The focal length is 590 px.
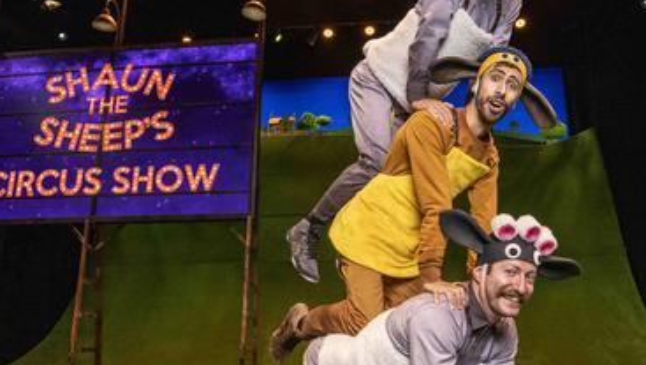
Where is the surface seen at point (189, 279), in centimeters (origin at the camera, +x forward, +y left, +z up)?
(632, 146, -106)

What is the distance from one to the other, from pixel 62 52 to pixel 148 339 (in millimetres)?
2773

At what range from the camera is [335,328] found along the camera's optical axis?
173 centimetres

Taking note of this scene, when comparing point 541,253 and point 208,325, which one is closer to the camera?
point 541,253

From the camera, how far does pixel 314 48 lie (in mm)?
8543

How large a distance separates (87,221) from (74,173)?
1.30ft

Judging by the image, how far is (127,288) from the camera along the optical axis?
638 centimetres

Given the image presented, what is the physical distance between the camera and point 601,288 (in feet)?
18.8

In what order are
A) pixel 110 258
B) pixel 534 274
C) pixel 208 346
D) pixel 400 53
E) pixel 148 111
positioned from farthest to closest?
pixel 110 258, pixel 208 346, pixel 148 111, pixel 400 53, pixel 534 274

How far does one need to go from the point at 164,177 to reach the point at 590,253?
4.38 m

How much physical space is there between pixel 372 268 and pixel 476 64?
730mm

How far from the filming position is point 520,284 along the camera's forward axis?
120 cm

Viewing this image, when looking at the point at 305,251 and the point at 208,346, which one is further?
the point at 208,346

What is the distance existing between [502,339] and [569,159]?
5805mm

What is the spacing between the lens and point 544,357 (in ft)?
16.7

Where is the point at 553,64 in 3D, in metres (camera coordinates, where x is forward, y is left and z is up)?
(8.10, -3.14, 1.58)

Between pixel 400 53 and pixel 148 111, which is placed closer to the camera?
pixel 400 53

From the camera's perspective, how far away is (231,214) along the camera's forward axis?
4194 millimetres

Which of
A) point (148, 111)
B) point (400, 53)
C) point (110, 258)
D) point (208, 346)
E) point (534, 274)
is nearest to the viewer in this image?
point (534, 274)

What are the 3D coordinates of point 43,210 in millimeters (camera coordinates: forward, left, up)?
(4443, 2111, -221)

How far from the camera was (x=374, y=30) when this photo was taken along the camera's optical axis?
7.99m

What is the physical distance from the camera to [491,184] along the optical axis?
188 centimetres

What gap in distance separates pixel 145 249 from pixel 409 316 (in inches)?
230
